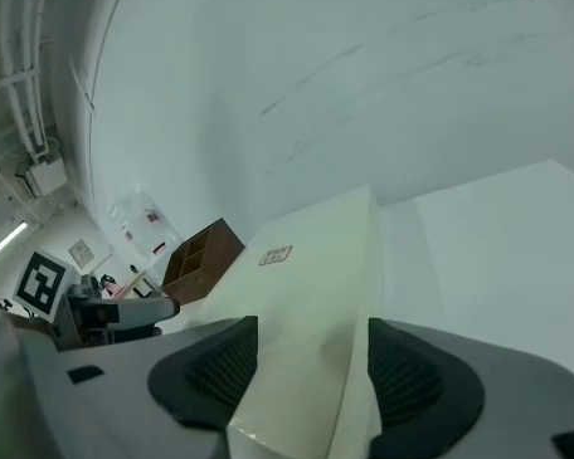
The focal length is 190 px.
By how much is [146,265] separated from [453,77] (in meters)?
1.721

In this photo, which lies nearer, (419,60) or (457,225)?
(457,225)

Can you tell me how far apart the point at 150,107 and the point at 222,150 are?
484 millimetres

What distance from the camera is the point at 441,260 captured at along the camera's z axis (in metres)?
0.179

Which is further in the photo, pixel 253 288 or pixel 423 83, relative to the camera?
pixel 423 83

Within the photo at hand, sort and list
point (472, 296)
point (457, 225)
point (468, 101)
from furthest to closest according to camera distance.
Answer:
point (468, 101) → point (457, 225) → point (472, 296)

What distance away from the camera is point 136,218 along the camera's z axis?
3.783 ft

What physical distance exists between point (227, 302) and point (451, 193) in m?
0.358

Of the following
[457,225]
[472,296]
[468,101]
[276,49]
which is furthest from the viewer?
[276,49]

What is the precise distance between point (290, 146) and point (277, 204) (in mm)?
231

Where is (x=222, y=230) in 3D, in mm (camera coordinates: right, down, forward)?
(-169, 4, 488)

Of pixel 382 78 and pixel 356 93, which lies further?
pixel 356 93

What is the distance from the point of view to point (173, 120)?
693 mm

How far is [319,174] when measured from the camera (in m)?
0.565

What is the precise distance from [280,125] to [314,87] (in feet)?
0.490

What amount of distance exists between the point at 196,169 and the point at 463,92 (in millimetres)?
967

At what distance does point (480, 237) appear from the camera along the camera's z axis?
16.2 cm

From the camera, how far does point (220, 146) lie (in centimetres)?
66.9

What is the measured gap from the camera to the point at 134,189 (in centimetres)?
125.9

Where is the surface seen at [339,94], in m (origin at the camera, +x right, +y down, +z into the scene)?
(0.126, -0.341, 0.405)

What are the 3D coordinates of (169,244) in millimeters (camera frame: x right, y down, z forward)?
(-847, 112, 1273)

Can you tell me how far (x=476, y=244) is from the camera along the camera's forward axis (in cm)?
15.9

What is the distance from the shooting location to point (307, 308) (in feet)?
0.442
